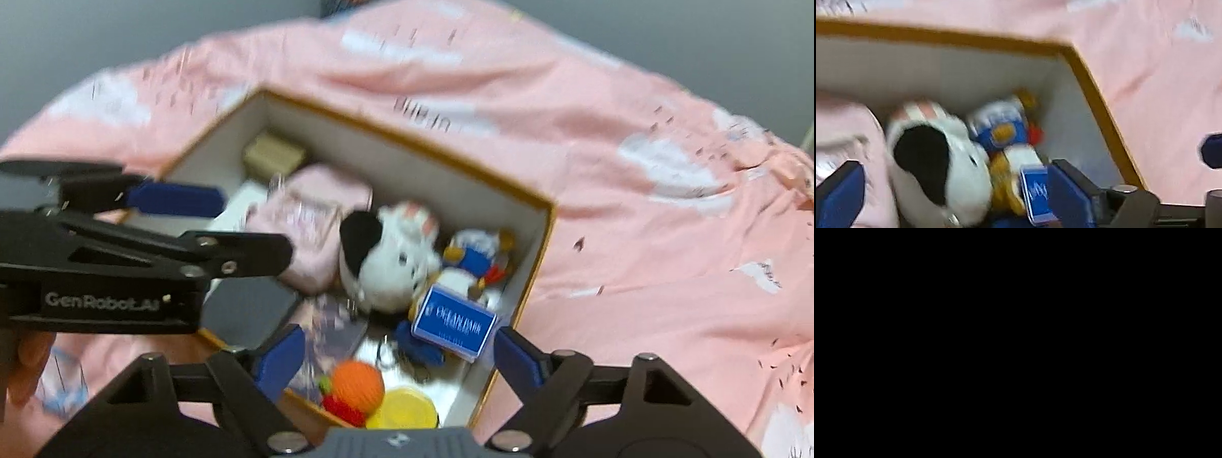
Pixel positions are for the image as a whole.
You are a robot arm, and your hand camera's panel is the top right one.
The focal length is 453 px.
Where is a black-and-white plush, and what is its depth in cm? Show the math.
Pixel: (937, 160)
Endpoints: (888, 173), (987, 166)
Apparent size = √((987 - 888)² + (173 - 166)²) = 99 px
Real size ≈ 6.6 cm
Depth = focal length · real size / apparent size = 453 · 6.6 / 99 = 30.2 cm
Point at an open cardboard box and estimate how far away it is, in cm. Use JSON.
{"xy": [871, 28], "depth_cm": 29.9}
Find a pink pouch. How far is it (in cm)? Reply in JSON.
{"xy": [822, 142], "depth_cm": 28.1}
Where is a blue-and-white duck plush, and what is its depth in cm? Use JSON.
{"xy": [1004, 130], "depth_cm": 32.9}
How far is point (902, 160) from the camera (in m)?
0.271
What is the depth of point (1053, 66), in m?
0.364
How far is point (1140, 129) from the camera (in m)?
0.361
